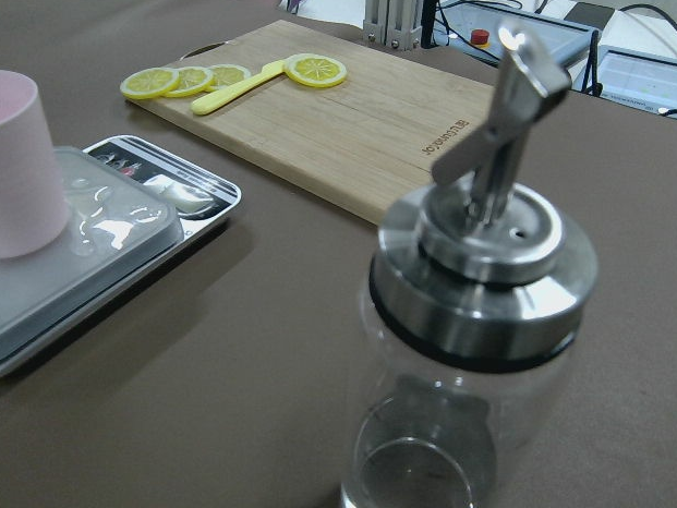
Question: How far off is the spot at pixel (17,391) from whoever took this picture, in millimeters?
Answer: Maybe 271 mm.

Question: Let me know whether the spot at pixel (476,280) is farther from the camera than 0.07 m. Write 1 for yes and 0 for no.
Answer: 1

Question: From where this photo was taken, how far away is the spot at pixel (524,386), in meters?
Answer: Somewhere near 0.116 m.

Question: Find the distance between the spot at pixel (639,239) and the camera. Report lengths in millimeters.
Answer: I'd estimate 365 mm.

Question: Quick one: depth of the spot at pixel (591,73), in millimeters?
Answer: About 593 mm from the camera.

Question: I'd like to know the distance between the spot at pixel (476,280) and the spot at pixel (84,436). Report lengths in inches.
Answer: Just about 9.1 in.

